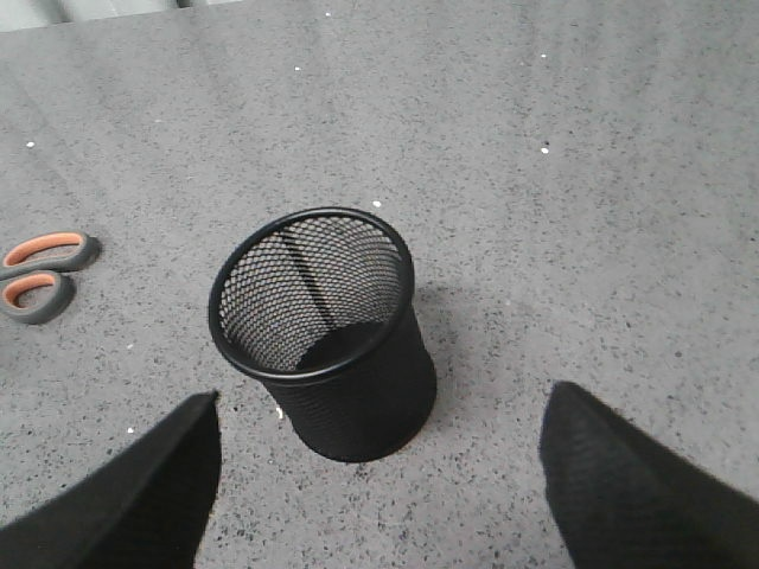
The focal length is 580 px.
Query: how much further does the gripper need to advance to be level with the scissors
Round it. Write numbers in words.
Result: thirty centimetres
Query: How far must the arm move sideways so the gripper is aligned with the scissors? Round it. Write numbers in words.
Result: twenty-six centimetres to the left
